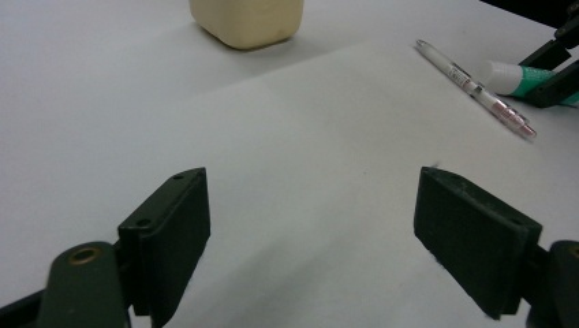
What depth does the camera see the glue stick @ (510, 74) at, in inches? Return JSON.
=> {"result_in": 9.7}
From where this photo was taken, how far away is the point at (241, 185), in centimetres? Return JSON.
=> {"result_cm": 16.0}
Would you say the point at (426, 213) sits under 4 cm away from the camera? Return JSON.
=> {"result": false}
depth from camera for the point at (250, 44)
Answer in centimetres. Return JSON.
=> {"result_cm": 24.9}
